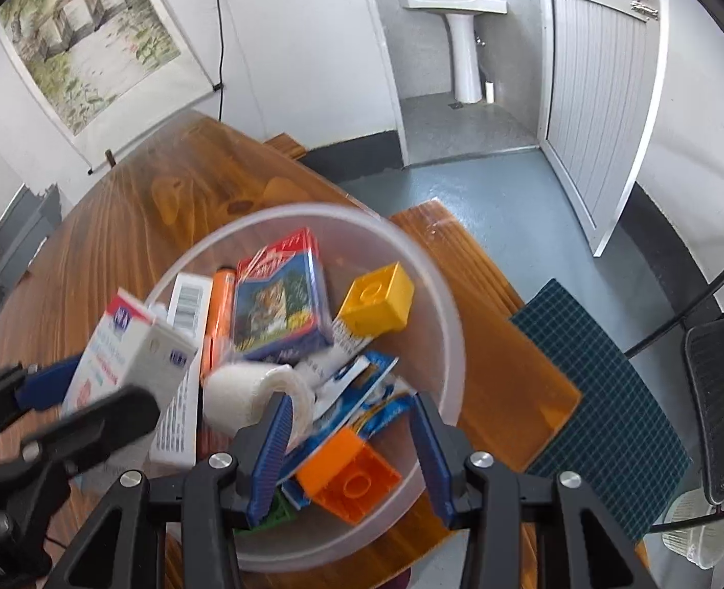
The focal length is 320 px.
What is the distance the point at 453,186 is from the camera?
1314 millimetres

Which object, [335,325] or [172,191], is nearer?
[335,325]

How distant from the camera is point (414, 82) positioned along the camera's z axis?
1.792 meters

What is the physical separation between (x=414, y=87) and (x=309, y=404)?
2289mm

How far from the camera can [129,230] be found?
0.342 meters

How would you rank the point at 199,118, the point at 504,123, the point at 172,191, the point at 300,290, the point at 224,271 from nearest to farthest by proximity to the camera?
the point at 300,290
the point at 224,271
the point at 172,191
the point at 199,118
the point at 504,123

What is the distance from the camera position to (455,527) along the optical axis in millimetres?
60

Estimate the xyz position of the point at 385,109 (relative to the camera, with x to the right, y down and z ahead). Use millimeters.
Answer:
(106, -782, 1164)

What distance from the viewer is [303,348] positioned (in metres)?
0.157

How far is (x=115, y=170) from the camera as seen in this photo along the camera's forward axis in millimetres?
564

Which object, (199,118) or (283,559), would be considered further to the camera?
(199,118)

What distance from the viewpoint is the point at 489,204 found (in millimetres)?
1219

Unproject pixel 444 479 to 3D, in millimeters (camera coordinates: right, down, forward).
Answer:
(21, 46, 68)

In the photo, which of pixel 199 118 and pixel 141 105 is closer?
pixel 199 118

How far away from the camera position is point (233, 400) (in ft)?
0.389

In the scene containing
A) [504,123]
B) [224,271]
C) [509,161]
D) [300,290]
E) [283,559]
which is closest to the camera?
[283,559]

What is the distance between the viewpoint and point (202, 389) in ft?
0.426

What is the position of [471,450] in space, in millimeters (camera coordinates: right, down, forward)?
(32, 44, 79)

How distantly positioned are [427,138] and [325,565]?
1.790 metres

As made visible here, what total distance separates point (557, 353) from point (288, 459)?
0.423 metres

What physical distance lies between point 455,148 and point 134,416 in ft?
5.566

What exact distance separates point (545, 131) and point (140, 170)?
167.6 centimetres

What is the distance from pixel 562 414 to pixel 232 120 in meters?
1.365
